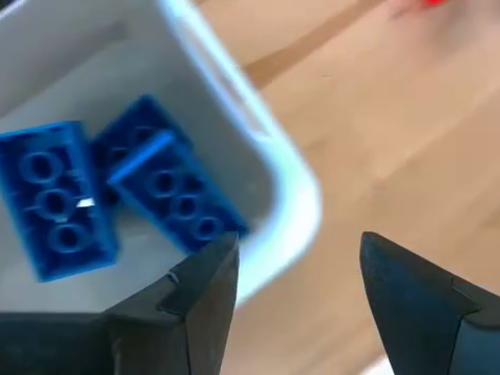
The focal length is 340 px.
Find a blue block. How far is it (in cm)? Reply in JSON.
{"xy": [36, 156], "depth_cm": 14.0}
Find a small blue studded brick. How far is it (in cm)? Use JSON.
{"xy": [143, 120], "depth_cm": 17.1}
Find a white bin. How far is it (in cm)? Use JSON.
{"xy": [59, 60], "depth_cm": 17.2}
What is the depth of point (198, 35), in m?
0.187
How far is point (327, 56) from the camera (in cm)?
19.8
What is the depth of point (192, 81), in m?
0.189
